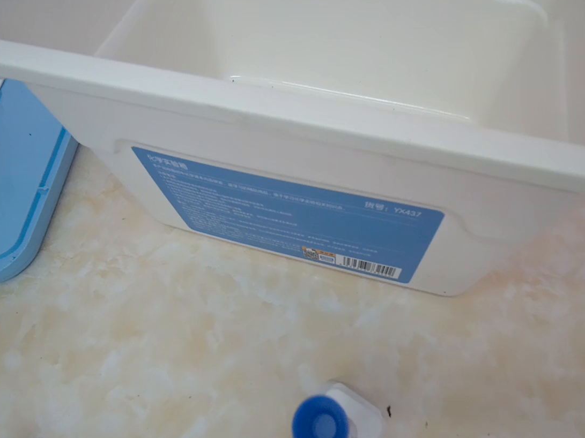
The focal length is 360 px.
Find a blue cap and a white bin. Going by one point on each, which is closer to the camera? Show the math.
Blue cap: at (319, 420), depth: about 8.5 cm
White bin: at (462, 99), depth: about 34.2 cm
Depths: 8.5 < 34.2
Answer: blue cap
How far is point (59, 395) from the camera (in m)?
0.264
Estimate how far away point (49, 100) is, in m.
0.191
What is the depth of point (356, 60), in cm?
34.4
